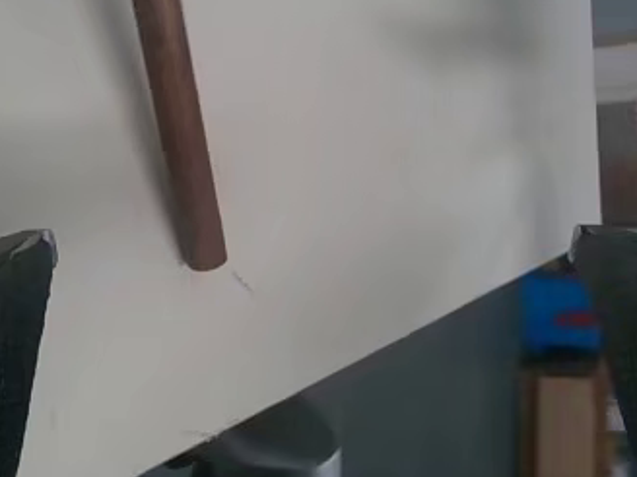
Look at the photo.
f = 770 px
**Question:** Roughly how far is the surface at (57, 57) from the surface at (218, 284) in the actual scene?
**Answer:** 0.085 m

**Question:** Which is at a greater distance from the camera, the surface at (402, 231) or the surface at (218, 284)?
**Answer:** The surface at (402, 231)

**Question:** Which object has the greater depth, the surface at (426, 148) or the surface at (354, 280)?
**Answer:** The surface at (426, 148)

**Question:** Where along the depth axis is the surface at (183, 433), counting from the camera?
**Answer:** 0.216 m

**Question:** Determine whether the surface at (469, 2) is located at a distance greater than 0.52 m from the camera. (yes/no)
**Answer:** No

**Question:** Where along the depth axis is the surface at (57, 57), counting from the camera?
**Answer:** 0.170 m

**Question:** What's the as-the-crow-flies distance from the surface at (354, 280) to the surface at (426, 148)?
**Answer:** 0.089 m

